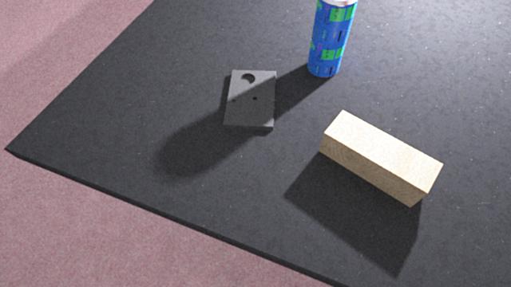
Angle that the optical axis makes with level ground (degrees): 57
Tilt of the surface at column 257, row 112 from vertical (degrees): 90
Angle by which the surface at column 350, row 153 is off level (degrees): 89
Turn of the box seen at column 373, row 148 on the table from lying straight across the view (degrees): 39
